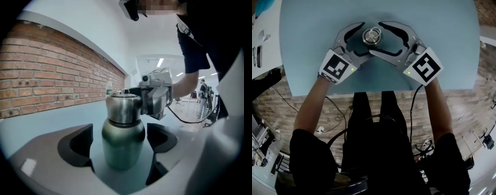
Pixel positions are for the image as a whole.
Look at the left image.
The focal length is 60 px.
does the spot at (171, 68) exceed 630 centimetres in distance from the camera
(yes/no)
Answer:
No
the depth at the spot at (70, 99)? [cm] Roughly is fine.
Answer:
42
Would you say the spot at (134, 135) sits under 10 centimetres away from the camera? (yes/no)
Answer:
Yes
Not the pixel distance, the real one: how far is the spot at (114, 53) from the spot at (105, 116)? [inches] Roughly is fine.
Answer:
38
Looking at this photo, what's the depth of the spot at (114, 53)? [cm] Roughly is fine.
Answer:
80
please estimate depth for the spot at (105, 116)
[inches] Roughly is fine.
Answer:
13
